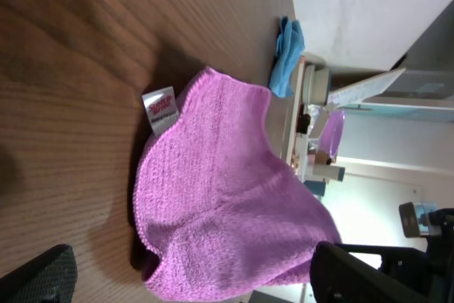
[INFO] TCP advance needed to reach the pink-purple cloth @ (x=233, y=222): 17.3 cm
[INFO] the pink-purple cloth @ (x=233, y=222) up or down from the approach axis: down
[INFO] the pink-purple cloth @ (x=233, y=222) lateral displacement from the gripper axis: right by 4.9 cm
